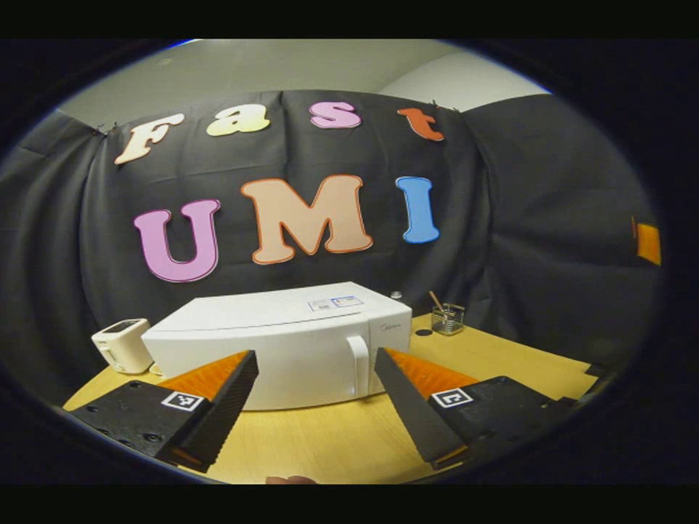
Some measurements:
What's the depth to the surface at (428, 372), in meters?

0.114 m

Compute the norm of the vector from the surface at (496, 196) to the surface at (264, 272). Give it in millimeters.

995 mm

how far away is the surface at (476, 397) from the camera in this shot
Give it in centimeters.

7.3 cm

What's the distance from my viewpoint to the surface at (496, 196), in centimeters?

84.1 cm

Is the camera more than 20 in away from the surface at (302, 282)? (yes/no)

yes

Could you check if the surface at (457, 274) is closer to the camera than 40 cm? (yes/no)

no

